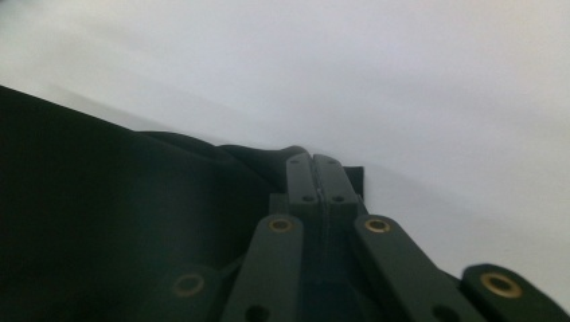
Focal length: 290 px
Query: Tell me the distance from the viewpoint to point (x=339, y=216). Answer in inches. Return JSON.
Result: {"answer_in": 3.1}
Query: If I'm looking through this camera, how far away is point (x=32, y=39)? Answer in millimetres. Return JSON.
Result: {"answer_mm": 206}
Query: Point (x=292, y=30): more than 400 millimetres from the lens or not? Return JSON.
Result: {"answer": false}
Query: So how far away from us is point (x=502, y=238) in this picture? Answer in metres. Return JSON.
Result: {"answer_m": 0.105}
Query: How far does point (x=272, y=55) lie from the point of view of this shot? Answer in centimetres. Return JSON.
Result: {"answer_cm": 16.7}
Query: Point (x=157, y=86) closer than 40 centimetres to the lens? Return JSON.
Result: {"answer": true}
